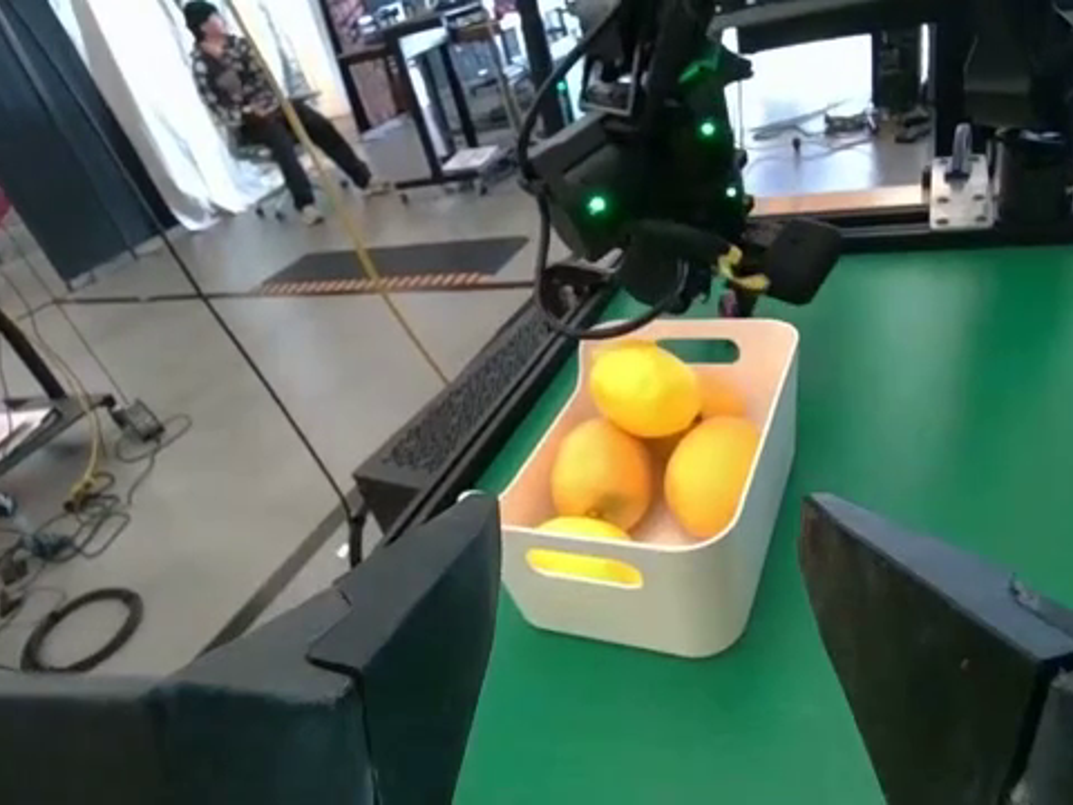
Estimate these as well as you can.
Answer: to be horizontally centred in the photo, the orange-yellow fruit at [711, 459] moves left.
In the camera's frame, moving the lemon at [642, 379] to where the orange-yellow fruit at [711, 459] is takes 3 cm right, 4 cm down and 2 cm back.
